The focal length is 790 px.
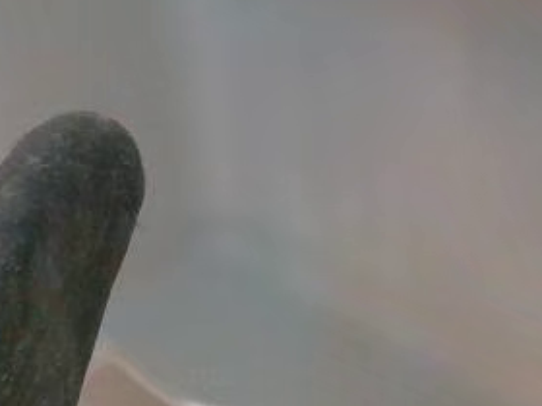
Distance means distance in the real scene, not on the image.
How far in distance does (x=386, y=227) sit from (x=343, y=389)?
57 mm

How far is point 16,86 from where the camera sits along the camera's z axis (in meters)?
0.244

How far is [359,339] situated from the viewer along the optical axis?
27.6 centimetres

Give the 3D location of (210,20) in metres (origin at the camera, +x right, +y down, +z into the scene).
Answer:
(-0.020, -0.059, 0.248)

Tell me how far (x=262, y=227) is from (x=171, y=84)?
2.50 inches

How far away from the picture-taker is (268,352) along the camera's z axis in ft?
0.916

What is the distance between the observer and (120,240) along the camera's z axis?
0.095 m

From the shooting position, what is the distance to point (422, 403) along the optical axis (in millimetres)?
254

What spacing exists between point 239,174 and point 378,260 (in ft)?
0.203

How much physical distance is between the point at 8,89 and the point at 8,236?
18.7cm

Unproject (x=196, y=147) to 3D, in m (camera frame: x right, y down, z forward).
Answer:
(-0.028, -0.021, 0.293)

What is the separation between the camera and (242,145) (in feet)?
0.905

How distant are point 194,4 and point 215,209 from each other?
9.0cm

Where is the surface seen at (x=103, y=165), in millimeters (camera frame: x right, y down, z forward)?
(-19, -4, 91)

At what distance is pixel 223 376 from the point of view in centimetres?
27.5

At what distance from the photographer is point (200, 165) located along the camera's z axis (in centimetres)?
29.8

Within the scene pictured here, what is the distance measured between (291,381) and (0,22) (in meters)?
0.149

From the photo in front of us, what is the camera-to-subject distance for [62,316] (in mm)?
77
